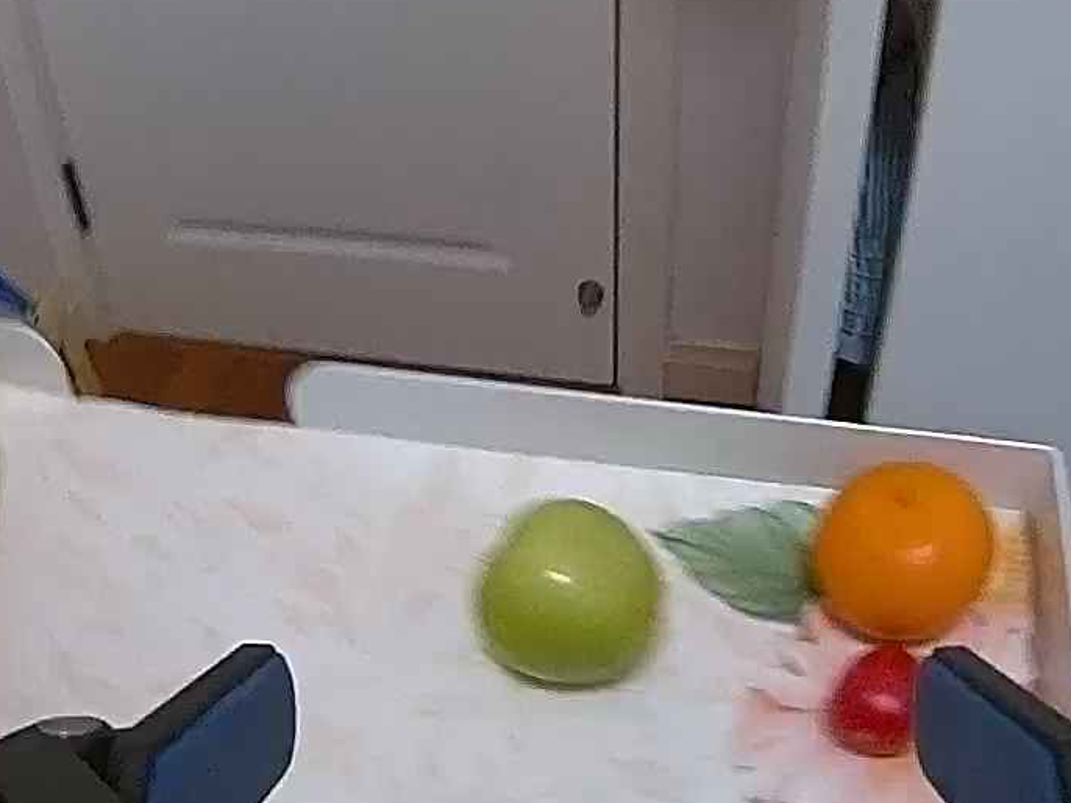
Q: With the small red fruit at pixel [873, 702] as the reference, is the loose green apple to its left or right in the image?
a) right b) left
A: b)
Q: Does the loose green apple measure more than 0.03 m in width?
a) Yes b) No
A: a)
